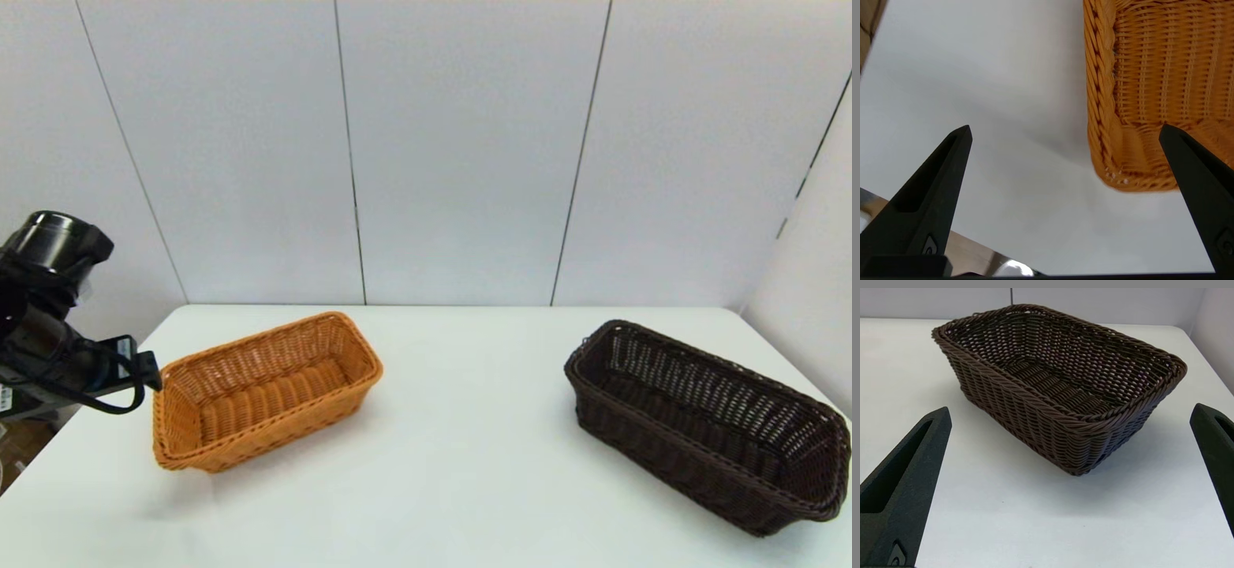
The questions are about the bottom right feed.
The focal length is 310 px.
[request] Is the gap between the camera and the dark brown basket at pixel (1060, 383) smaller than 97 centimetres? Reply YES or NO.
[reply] YES
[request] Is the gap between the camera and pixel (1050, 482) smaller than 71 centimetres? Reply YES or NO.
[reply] YES
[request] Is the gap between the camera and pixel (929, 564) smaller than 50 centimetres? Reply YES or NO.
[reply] YES
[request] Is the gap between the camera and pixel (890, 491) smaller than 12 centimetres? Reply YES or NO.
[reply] YES
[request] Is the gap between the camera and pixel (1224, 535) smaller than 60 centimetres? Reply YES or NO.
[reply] YES
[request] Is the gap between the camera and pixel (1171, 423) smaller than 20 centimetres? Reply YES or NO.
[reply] NO
